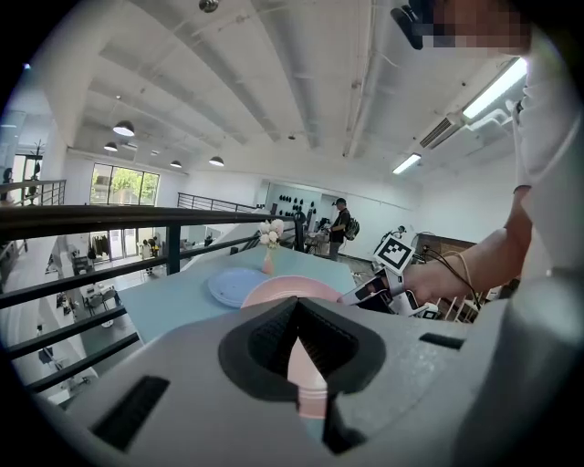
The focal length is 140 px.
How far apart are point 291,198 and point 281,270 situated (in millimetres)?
4954

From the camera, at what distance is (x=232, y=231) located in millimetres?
2978

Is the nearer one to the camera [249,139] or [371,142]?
[371,142]

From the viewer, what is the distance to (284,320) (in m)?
0.084

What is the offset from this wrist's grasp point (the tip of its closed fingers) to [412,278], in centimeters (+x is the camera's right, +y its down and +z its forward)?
(22.2, 4.0, 10.0)

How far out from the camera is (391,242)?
10.17 inches

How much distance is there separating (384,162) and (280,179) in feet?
12.410

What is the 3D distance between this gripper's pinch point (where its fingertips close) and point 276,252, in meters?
1.053

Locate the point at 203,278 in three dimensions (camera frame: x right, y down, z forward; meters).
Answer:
(-0.391, 0.206, 0.511)

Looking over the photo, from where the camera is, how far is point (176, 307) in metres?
0.311

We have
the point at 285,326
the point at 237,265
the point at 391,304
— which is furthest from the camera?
the point at 237,265

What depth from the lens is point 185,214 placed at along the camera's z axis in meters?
0.547

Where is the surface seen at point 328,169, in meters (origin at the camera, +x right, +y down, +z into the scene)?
(1.180, -2.152, 4.494)

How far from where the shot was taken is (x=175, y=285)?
40.0 cm

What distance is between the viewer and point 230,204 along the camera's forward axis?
17.395ft

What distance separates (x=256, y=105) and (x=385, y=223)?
5.407 metres

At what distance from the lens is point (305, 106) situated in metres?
2.628

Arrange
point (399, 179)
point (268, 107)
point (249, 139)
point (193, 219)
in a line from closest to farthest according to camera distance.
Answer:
point (193, 219) < point (268, 107) < point (399, 179) < point (249, 139)

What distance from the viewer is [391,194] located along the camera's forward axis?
4125 mm

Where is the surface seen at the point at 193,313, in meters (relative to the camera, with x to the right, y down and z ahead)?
(-0.300, 0.248, 0.322)

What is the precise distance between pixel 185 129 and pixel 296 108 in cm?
394.8

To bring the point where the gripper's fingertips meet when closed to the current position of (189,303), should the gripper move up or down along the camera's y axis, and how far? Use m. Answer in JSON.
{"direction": "down", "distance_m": 0.183}

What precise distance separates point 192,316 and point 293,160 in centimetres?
521.1

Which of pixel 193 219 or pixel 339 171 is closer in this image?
pixel 193 219

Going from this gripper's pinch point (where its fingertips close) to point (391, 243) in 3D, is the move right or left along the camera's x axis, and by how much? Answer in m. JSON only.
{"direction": "right", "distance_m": 0.198}

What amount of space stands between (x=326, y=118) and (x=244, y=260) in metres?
3.849
